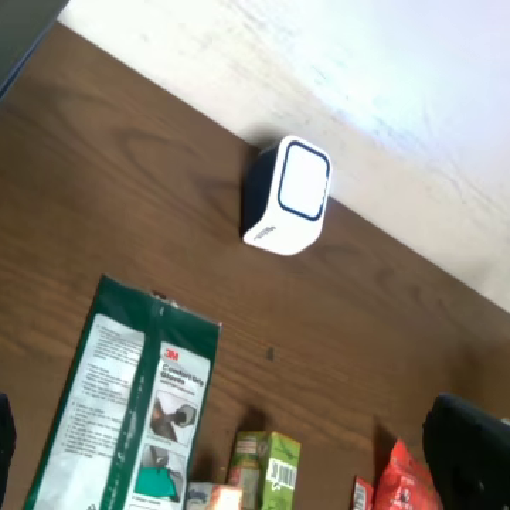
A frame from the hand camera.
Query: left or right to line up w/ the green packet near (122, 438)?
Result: left
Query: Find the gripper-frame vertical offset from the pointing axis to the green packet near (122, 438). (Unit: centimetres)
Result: 23.8 down
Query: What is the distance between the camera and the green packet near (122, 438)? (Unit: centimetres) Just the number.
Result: 38.8
